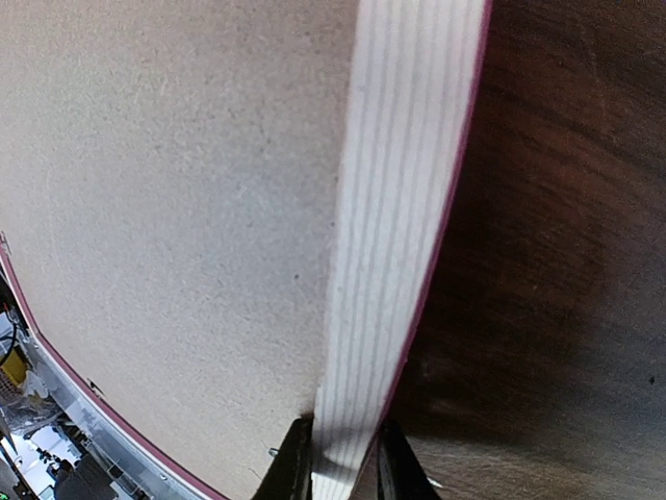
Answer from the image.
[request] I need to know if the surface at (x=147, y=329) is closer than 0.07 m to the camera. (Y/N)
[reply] N.
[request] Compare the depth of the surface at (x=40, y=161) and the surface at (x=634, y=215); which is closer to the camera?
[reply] The surface at (x=634, y=215).
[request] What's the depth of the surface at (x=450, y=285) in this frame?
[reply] 0.061 m.
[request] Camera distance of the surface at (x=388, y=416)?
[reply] 0.084 m.
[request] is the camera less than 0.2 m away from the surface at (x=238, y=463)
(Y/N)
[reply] Y.
